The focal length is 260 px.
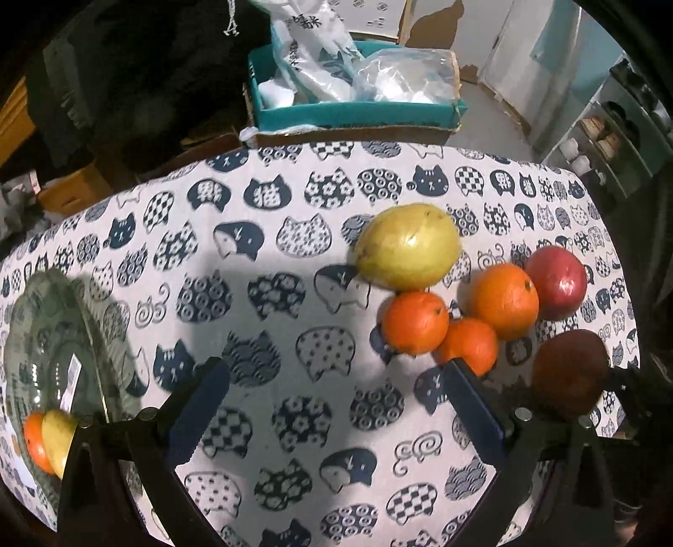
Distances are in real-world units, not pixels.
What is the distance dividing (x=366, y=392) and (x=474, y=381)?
0.10 m

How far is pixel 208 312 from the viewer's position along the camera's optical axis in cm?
15.0

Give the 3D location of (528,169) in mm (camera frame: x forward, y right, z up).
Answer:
(244, 256, 151)

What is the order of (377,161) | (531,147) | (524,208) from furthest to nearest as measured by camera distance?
(531,147)
(524,208)
(377,161)

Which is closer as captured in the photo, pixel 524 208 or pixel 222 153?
pixel 524 208

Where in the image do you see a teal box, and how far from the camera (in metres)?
[358, 112], 0.301 metres

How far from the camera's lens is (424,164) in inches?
8.71

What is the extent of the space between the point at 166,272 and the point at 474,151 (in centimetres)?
32.5

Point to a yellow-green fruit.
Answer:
(58,438)

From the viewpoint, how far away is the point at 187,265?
0.16 m

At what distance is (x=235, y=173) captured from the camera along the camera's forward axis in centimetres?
19.3

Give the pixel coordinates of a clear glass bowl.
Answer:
(25, 336)

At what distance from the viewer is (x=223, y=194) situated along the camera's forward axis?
0.19 meters

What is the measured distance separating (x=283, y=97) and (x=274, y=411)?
1.380 feet

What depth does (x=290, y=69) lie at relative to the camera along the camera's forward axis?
0.29 metres

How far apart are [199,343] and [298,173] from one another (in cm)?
15.3

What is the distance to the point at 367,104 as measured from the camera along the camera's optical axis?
0.29 meters

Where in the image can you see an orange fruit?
[35,441]

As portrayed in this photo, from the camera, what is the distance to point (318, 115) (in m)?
0.29

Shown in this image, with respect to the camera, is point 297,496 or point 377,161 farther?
point 377,161

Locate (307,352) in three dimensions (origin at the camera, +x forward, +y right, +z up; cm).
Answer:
(16.5, -1.8, -4.5)
